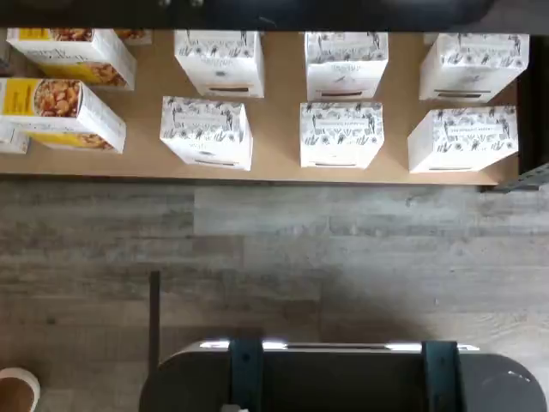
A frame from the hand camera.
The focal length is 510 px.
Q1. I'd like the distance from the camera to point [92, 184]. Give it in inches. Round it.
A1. 40 inches

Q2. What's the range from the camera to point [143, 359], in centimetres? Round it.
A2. 99 centimetres

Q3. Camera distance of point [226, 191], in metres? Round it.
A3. 1.01 metres

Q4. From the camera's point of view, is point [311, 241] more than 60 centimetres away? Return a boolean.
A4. true

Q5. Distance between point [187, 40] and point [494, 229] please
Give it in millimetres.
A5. 648 millimetres

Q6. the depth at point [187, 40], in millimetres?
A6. 792 millimetres

